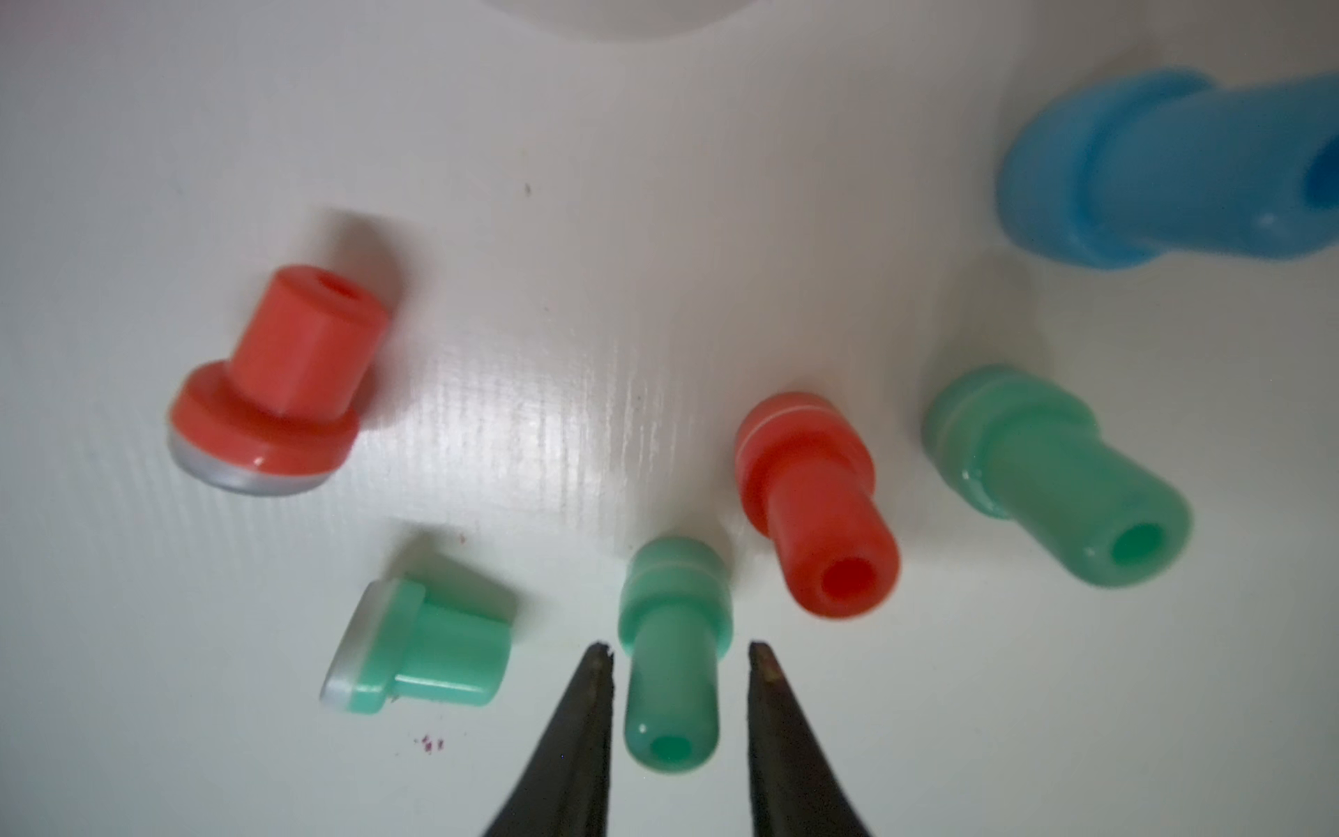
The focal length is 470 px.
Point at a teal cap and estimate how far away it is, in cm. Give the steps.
Pixel: (415, 649)
Edge pixels: (345, 633), (495, 693)
Apparent span = sqrt((495 - 345)^2 + (693 - 633)^2) = 162 px
Physical span ≈ 3.5 cm
Depth = focal length * physical span / apparent span = 470 * 3.5 / 162 = 10.2 cm
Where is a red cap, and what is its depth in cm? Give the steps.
Pixel: (802, 457)
Edge pixels: (782, 394), (846, 617)
Apparent span = sqrt((846 - 782)^2 + (617 - 394)^2) = 232 px
Physical span ≈ 4.0 cm
Depth = focal length * physical span / apparent span = 470 * 4.0 / 232 = 8.1 cm
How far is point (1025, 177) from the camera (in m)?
0.08
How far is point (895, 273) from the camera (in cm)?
9.1
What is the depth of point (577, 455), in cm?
10.4
